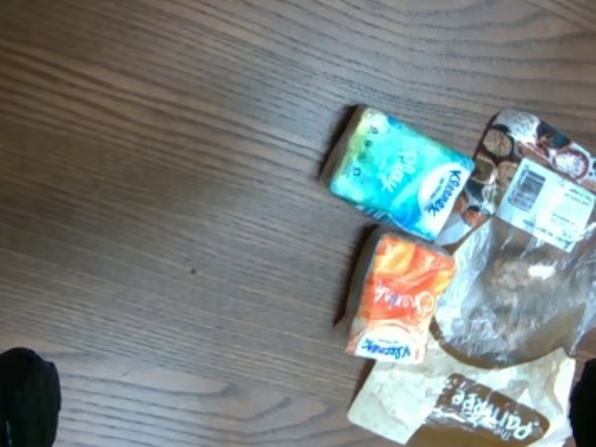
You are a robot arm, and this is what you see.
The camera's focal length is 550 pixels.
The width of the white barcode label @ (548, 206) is 4.8 cm.
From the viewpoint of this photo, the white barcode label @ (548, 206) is 32.5 cm away.
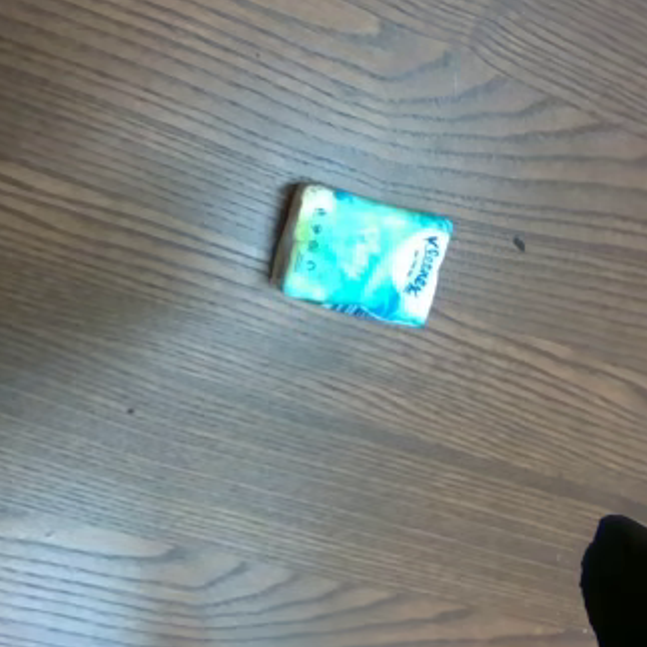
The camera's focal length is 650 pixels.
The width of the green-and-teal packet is 5.1 cm.
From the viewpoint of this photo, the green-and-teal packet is 29.8 cm away.
